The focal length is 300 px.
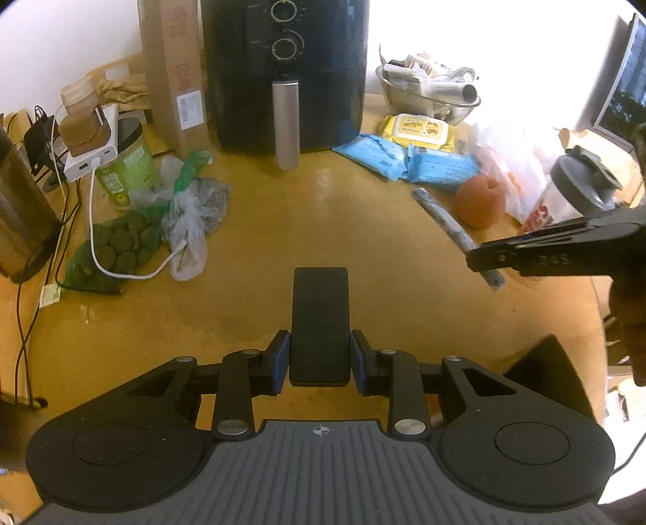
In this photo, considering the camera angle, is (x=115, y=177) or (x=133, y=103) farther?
(x=133, y=103)

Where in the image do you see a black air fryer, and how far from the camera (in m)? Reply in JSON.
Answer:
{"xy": [286, 72], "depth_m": 0.338}

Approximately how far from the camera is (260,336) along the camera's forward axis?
0.305 meters

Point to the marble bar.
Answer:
(443,219)

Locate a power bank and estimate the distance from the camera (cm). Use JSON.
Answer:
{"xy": [94, 155], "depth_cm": 26.7}

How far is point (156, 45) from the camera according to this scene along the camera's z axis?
300mm

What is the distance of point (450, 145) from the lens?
0.453 metres

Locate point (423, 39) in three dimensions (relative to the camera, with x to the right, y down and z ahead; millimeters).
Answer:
(250, -565, 541)

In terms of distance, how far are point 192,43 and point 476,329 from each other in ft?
1.761

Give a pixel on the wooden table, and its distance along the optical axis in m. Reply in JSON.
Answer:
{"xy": [323, 225], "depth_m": 0.389}

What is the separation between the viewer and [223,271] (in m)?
0.346

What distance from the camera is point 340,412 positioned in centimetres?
26.5

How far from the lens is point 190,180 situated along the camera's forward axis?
39.0 centimetres

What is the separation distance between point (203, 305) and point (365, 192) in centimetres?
27.6

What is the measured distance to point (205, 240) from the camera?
0.364 metres

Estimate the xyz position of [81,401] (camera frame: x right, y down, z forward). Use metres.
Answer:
(-0.279, 0.152, 0.241)

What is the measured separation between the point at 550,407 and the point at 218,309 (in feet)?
1.037

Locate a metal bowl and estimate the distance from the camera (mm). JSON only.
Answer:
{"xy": [428, 93], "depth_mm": 428}

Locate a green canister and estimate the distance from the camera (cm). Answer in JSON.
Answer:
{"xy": [131, 161], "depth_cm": 34.5}

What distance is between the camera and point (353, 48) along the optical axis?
34.2cm

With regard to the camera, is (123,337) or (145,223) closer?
(123,337)

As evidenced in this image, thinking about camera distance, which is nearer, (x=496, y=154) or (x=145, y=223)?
(x=145, y=223)

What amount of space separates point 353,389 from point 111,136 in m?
0.414
